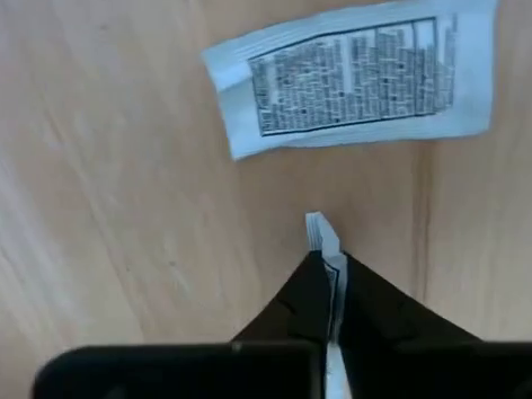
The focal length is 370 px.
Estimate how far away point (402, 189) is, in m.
0.09
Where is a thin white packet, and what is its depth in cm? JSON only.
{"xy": [321, 237], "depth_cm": 10.2}
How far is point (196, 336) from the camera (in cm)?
12.5
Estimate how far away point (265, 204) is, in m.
0.10
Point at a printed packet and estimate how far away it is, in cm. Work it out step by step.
Position in the image: (354, 76)
Edge pixels: (216, 88), (494, 60)
Size in pixels = sqrt((494 - 216)**2 + (88 - 60)**2) = 279 px
Actual size ~ 6.2 cm
Distance = focal length * actual size / size in pixels = 370 * 6.2 / 279 = 8.2 cm
